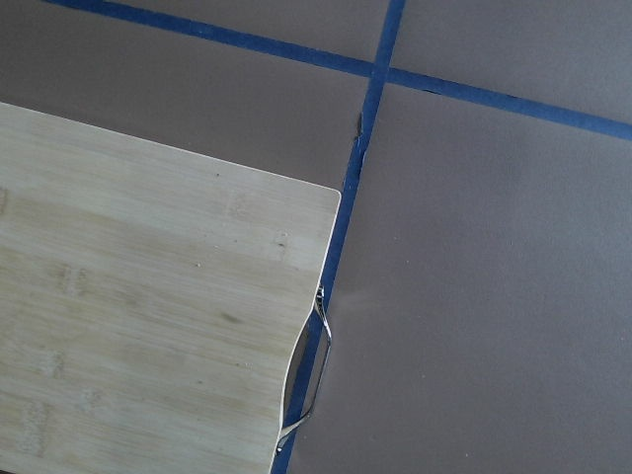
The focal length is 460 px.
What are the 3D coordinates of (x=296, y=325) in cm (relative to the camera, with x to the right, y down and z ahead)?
(-1.4, 6.0, 30.4)

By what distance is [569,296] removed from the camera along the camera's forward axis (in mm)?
309

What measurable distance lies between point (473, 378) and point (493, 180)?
13.6 centimetres

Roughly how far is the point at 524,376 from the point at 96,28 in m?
0.377

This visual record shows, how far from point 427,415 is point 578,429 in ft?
0.340

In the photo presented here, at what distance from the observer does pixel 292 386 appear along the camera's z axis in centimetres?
31.3

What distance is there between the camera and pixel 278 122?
30.9cm

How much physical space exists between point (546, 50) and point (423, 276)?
6.72 inches

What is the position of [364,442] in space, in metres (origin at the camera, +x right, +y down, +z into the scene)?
(0.033, 0.143, 0.315)

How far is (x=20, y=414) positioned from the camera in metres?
0.309

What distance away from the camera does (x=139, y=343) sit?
30.6cm

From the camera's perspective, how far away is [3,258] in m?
0.306

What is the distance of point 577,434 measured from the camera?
31.2 centimetres

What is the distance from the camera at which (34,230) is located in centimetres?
30.5

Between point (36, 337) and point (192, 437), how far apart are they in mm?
125

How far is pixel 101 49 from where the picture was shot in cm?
31.1

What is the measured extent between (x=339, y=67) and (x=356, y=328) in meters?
0.177

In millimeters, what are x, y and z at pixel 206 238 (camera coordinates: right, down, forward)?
(-73, 2, 303)
